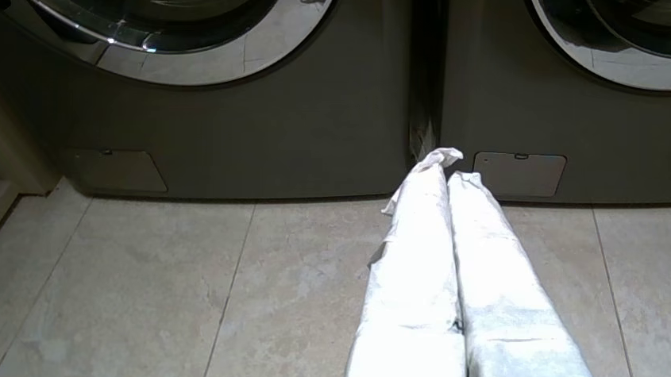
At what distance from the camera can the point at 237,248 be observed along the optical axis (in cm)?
102.1

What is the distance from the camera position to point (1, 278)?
3.464 ft

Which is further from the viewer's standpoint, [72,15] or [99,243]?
[99,243]

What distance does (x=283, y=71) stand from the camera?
2.813ft

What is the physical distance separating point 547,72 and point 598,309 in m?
0.412

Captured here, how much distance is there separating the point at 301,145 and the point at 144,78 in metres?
0.283

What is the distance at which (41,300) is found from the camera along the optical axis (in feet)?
3.299

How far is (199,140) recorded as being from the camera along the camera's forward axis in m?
1.007

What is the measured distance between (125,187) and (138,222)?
94mm

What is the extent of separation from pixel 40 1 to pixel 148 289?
501mm

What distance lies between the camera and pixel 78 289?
101.2cm

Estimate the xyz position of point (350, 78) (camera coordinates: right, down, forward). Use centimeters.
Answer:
(2.8, -18.2, 85.8)

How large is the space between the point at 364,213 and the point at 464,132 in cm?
26.9

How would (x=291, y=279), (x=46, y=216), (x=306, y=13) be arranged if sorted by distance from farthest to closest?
1. (x=46, y=216)
2. (x=291, y=279)
3. (x=306, y=13)

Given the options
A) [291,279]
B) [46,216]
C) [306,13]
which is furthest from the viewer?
[46,216]

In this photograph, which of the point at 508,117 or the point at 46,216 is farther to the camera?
the point at 46,216

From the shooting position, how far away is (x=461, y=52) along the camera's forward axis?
0.774 metres

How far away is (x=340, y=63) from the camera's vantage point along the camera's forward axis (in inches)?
32.97

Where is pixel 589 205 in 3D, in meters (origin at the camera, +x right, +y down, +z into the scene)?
(0.510, 0.034, 0.969)

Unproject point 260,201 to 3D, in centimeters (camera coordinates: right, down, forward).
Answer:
(-15.0, 2.9, 109.7)

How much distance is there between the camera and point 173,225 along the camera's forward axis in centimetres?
109.0

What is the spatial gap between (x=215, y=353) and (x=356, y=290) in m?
0.259
